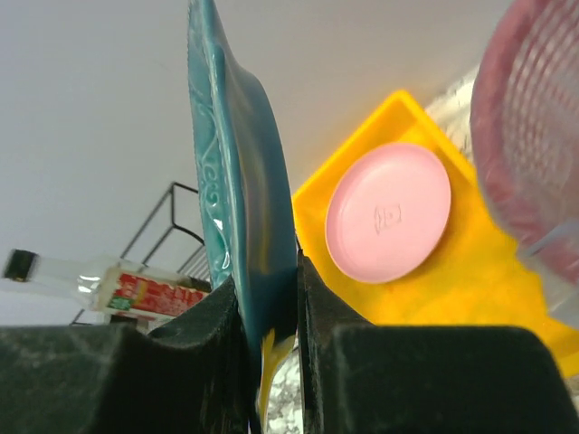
Please tell me the depth of the point at (x=308, y=133) as seen from the camera.
[A] 275.4 centimeters
[B] 159.7 centimeters
[C] 53.7 centimeters
[D] 92.6 centimeters
C
How far does the point at (x=141, y=73) lie from the point of view of this shot?
[A] 41.6 centimeters
[B] 25.0 centimeters
[C] 69.2 centimeters
[D] 115.3 centimeters
A
Depth comparison between the point at (x=261, y=42) and the point at (x=460, y=68): which is farther?
[A] the point at (x=261, y=42)
[B] the point at (x=460, y=68)
B
What is the distance between the camera and the point at (x=76, y=47)?
[A] 37.9 centimeters
[B] 25.6 centimeters
[C] 83.6 centimeters
[D] 56.3 centimeters
A
How far away does the point at (x=47, y=79) sit from the point where this was shot?
[A] 83.9 centimeters
[B] 39.9 centimeters
B
i need the depth for the point at (x=2, y=130)
[A] 21.9 centimeters
[B] 43.6 centimeters
B
